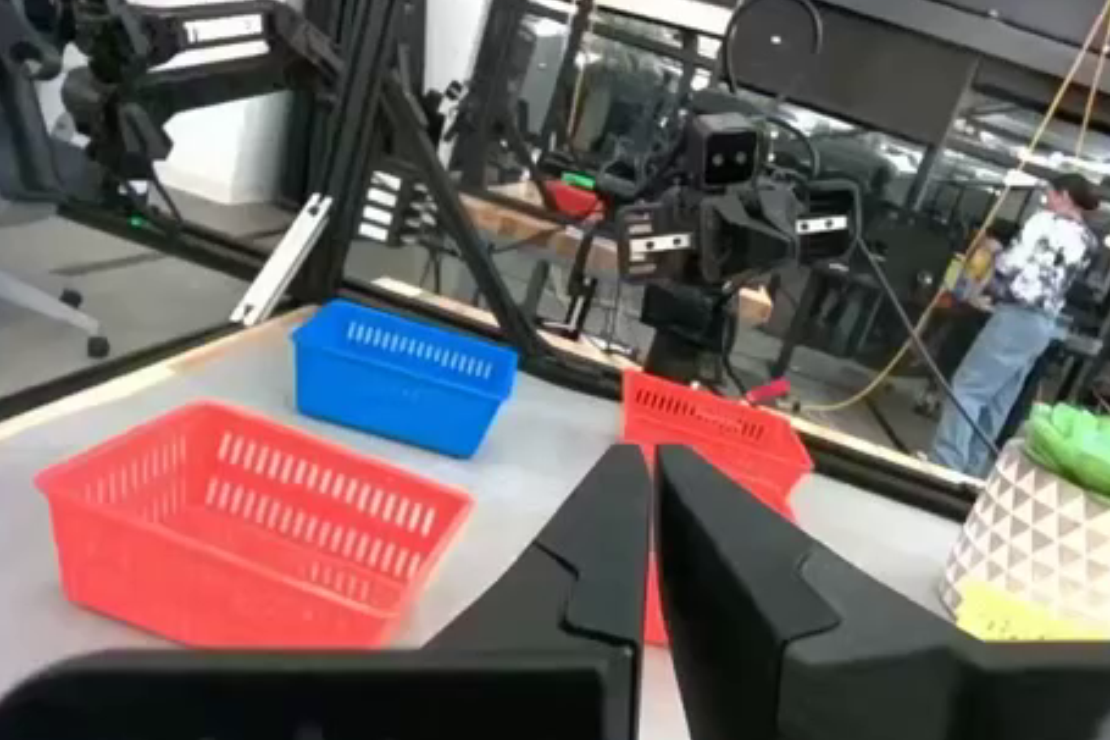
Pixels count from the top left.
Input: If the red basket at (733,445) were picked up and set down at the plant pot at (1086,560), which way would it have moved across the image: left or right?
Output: right
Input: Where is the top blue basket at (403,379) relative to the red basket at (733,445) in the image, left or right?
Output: left
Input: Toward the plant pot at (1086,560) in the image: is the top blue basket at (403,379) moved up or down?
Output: down
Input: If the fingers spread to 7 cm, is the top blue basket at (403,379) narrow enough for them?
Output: no
